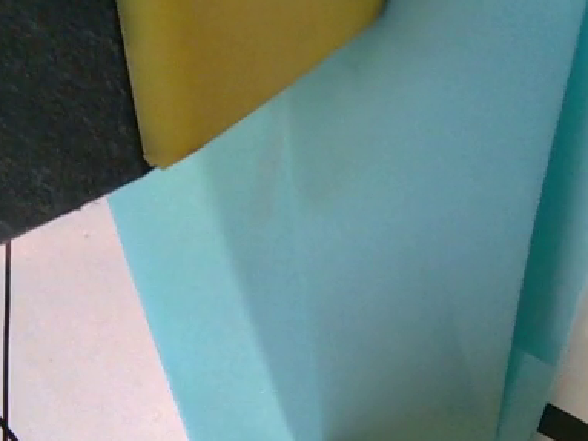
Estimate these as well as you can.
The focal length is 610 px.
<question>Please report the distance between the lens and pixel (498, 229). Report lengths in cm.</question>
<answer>It's roughly 7.1cm from the lens.</answer>
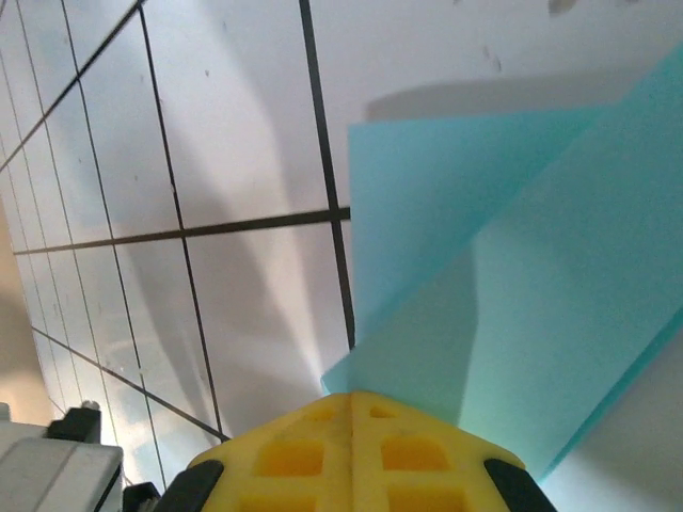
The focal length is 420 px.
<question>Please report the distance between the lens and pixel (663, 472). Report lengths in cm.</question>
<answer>It's roughly 7.5cm from the lens.</answer>
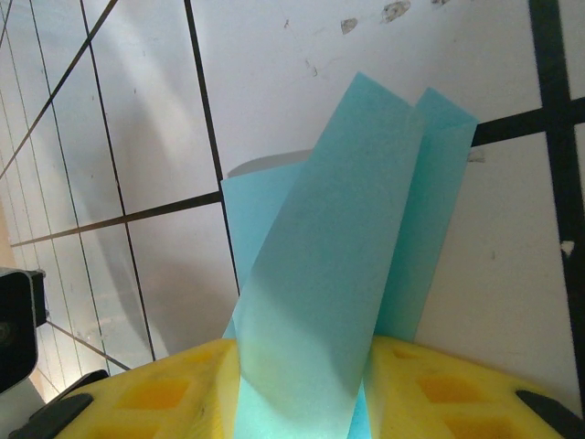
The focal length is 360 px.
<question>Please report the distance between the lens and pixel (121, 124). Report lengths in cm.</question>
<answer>It's roughly 18.5cm from the lens.</answer>
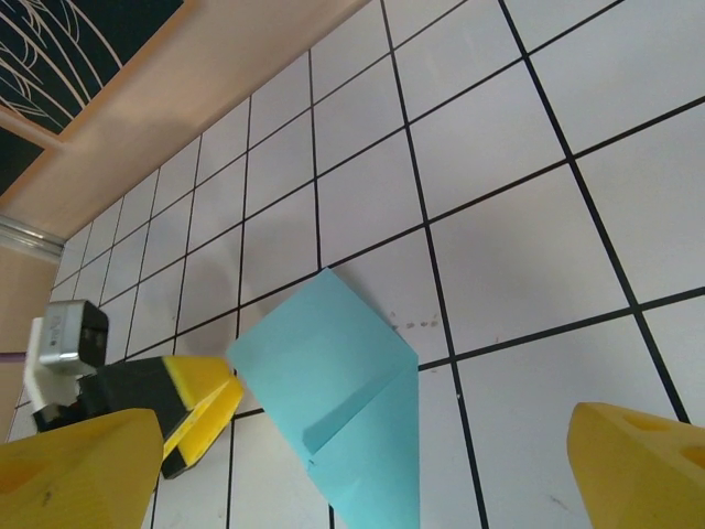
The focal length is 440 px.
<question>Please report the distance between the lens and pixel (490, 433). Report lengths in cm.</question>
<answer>It's roughly 23.4cm from the lens.</answer>
